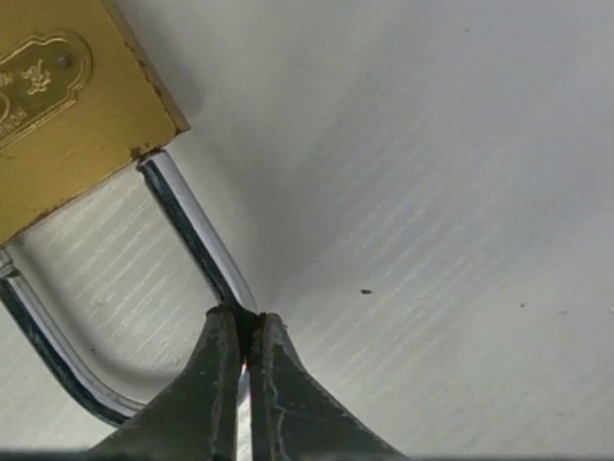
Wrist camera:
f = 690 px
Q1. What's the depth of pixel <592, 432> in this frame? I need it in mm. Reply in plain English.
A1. Roughly 162 mm from the viewpoint.

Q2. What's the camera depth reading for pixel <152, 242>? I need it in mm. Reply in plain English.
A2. Approximately 160 mm.

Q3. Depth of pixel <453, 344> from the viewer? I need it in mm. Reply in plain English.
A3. It's 160 mm away.

